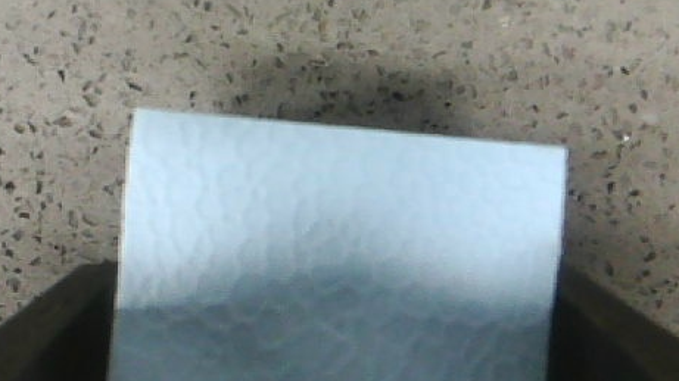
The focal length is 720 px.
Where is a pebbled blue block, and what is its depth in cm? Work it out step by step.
Position in the image: (332, 325)
Opposite edges: (116, 316), (545, 355)
Apparent size = √((545 - 116)² + (355 - 316)²) = 431 px
True size ≈ 5.8 cm
Depth = focal length × true size / apparent size = 720 × 5.8 / 431 = 9.7 cm
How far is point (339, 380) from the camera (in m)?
0.10
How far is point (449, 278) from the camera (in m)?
0.10
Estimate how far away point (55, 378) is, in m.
0.09
